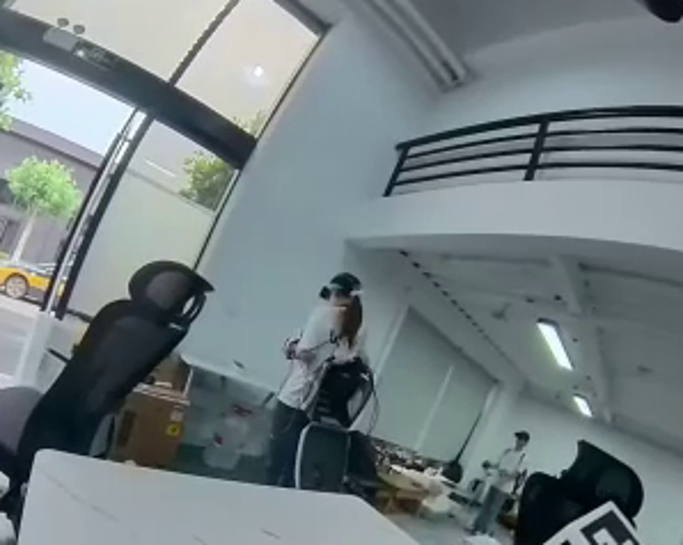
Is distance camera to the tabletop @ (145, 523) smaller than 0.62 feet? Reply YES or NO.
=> NO
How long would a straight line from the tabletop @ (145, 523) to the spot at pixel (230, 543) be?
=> 0.4 feet
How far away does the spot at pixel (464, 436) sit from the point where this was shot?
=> 16.4 feet
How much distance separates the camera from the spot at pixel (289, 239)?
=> 10.6 feet
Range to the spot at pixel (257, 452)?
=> 7.8 feet
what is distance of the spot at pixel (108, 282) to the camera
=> 8.4 feet
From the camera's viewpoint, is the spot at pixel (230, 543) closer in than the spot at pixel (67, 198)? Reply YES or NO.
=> YES
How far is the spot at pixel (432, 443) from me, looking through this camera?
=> 15.1 feet
